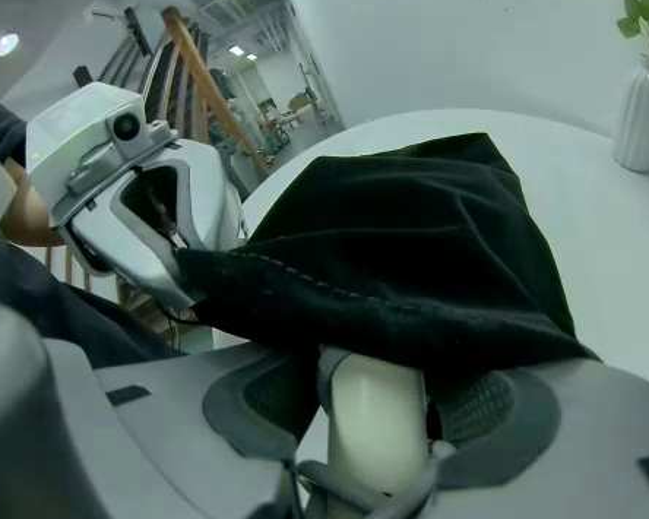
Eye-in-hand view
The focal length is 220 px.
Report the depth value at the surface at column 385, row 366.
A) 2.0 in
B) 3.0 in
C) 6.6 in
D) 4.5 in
B
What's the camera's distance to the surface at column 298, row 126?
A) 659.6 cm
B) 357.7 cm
B
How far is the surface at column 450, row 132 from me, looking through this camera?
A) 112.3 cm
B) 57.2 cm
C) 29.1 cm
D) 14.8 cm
C
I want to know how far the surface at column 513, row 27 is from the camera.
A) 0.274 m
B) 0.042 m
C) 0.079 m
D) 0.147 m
D
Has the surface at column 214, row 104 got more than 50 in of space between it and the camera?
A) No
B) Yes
B
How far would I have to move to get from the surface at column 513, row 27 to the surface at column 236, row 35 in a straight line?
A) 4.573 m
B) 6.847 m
A
